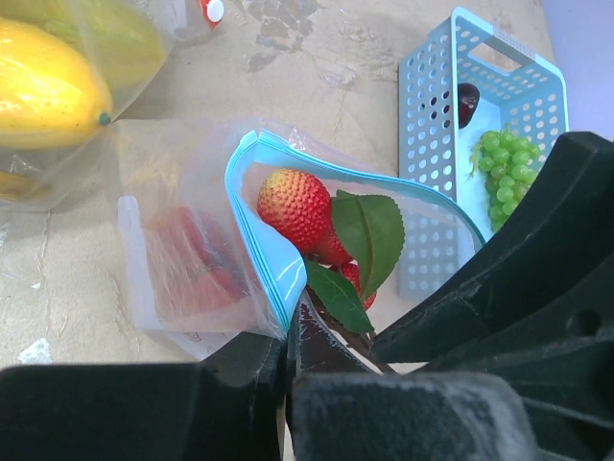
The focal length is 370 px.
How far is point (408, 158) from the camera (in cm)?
39.2
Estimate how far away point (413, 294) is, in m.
0.37
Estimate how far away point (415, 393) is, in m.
0.03
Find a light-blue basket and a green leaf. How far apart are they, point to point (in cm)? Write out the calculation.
Light-blue basket: pixel (525, 98), depth ≈ 48.5 cm
Green leaf: pixel (336, 292), depth ≈ 17.3 cm
Gap in the image plane ≈ 33.8 cm
Depth gap = 48.5 - 17.3 = 31.2 cm
Distance = sqrt(gap in the image plane^2 + depth gap^2) = sqrt(33.8^2 + 31.2^2) = 46.0 cm
